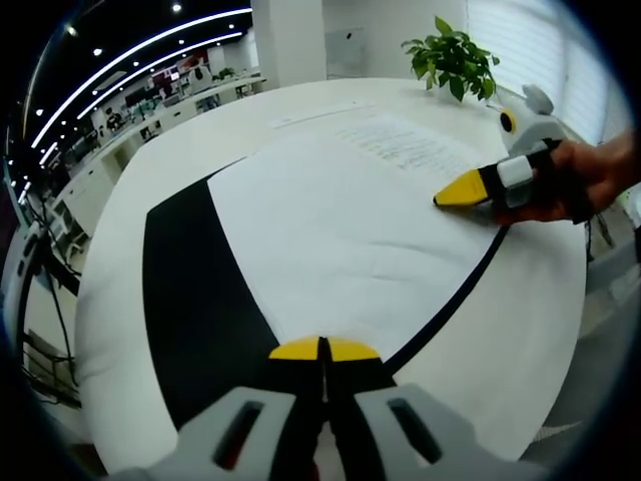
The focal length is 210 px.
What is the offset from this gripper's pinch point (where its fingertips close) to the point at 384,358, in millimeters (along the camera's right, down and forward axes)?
(33, 12, -7)

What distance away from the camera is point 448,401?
0.280ft

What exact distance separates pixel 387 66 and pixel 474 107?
2.263 m

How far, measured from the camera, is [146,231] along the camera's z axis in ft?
0.679

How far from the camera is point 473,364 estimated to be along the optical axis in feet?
0.319

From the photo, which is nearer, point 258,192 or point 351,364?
point 351,364

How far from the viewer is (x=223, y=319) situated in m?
0.134

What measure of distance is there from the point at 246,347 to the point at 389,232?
13.8cm

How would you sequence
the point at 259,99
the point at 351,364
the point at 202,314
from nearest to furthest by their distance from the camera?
1. the point at 351,364
2. the point at 202,314
3. the point at 259,99

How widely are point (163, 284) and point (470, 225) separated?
0.295m

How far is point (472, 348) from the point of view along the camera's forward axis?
4.13 inches

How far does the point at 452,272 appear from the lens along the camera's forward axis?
0.450ft

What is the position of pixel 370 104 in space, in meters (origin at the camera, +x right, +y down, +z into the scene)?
(0.124, -0.359, 0.466)

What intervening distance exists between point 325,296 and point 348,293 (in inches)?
0.62

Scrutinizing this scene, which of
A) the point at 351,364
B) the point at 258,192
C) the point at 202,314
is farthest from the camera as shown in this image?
the point at 258,192

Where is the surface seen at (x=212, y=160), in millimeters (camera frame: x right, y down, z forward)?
(-188, -135, 306)

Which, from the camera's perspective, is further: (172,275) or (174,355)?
(172,275)

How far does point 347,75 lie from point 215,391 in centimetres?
372.5

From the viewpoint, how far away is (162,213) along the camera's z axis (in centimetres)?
22.7

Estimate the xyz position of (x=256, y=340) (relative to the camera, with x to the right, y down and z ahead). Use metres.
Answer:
(-0.044, 0.066, 0.124)

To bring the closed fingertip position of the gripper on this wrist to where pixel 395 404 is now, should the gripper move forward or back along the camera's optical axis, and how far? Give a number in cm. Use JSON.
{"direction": "back", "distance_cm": 6.5}

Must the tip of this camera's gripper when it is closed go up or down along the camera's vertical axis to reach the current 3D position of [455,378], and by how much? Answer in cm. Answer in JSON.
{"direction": "down", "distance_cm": 3.1}

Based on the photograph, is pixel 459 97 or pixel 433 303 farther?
pixel 459 97

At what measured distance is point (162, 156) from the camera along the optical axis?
1.287 ft

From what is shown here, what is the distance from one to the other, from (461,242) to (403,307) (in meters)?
0.082

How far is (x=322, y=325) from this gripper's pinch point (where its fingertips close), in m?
0.013

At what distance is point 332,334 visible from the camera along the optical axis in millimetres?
122
